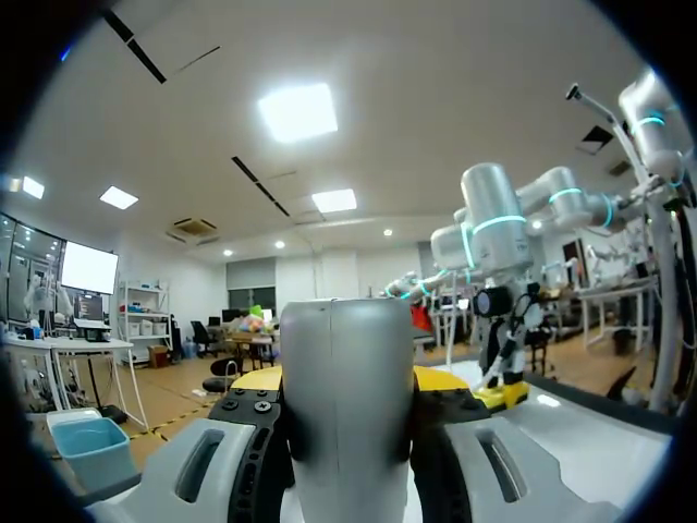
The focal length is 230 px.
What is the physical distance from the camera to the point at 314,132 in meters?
1.86

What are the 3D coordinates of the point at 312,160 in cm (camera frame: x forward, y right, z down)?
(240.4, -47.9, -124.7)

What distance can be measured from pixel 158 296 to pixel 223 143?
12.400 feet

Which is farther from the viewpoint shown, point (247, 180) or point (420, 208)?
point (420, 208)

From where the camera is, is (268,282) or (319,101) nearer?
(319,101)

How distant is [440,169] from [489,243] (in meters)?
2.87

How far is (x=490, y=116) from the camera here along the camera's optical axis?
5.378 feet

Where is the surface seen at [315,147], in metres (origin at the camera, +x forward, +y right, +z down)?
(2.181, -0.409, -1.293)

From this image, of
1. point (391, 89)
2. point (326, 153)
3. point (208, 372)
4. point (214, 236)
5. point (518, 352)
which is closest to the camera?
point (518, 352)

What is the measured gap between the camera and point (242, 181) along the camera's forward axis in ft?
8.32

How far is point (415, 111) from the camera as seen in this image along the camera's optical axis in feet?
5.67

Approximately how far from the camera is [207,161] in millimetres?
1986

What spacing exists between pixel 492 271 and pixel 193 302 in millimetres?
5740

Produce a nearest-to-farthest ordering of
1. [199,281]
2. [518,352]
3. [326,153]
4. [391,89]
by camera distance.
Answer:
[518,352] → [391,89] → [326,153] → [199,281]

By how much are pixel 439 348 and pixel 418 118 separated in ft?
13.14

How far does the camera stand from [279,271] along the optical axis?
5.24m

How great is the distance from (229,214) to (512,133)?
4.15 meters

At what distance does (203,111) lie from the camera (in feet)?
4.35

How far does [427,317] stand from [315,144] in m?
3.78

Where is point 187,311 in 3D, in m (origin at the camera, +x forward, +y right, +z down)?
(4.210, -3.780, 0.944)

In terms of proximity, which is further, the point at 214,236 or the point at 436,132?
the point at 214,236

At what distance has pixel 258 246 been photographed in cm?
474.7

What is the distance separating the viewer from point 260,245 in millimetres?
4715
